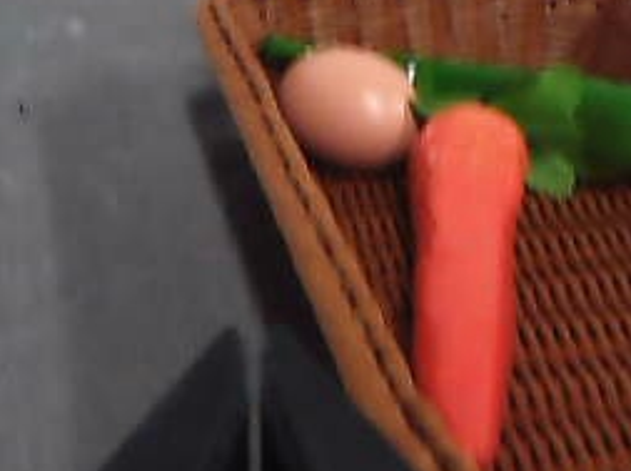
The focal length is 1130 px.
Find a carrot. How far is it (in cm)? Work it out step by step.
Position in the image: (472, 160)
Opposite edges: (414, 279), (514, 286)
Size in the image = sqrt((514 - 414)^2 + (286 - 279)^2) = 100 px
True size ≈ 2.9 cm
Distance = focal length * true size / size in the image = 1130 * 2.9 / 100 = 32.8 cm
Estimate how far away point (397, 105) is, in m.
0.406
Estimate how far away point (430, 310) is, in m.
0.310
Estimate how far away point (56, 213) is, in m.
0.416
